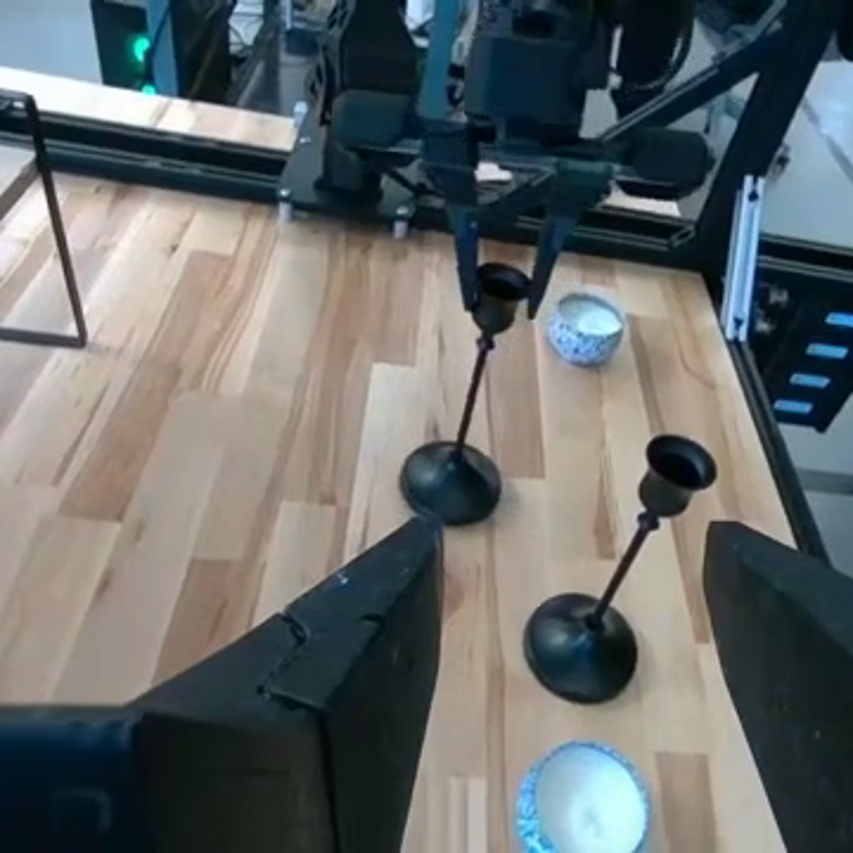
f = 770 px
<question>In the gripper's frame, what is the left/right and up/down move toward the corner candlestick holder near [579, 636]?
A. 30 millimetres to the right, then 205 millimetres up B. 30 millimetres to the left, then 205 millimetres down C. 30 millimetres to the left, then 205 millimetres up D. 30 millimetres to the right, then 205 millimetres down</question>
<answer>D</answer>
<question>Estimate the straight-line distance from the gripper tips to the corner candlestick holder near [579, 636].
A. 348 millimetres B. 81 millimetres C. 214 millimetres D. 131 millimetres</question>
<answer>A</answer>
